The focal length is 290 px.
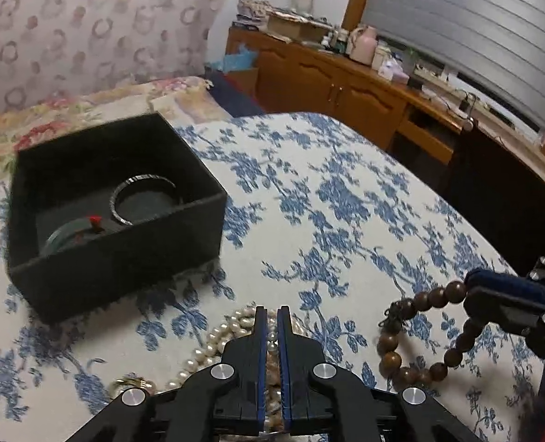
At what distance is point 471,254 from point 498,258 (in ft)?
0.20

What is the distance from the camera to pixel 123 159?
0.723 ft

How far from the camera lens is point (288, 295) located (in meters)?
0.19

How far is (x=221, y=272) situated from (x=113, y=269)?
0.07 m

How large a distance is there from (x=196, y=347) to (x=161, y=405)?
84 mm

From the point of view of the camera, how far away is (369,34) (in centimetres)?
133.1

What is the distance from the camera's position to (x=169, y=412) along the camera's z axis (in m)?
0.06

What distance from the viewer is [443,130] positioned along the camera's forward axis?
3.778 feet

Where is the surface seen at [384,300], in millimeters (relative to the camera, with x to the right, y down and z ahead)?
(85, 59, 199)

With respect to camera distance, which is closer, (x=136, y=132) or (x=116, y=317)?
(x=116, y=317)

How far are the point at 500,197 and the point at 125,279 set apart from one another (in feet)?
2.64

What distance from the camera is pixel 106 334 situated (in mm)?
136

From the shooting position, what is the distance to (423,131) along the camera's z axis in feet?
3.60

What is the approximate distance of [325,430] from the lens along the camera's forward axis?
6.3 cm

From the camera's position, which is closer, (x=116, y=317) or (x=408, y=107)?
(x=116, y=317)

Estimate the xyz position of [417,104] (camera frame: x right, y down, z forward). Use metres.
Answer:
(0.639, -0.529, 1.080)

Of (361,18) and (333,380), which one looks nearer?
(333,380)

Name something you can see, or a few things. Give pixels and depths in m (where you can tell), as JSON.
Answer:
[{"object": "black box", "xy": [120, 272], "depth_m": 0.141}, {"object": "wooden bead bracelet", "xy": [422, 337]}, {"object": "pale green bangle", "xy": [62, 239]}, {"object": "silver bangle", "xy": [143, 200]}]
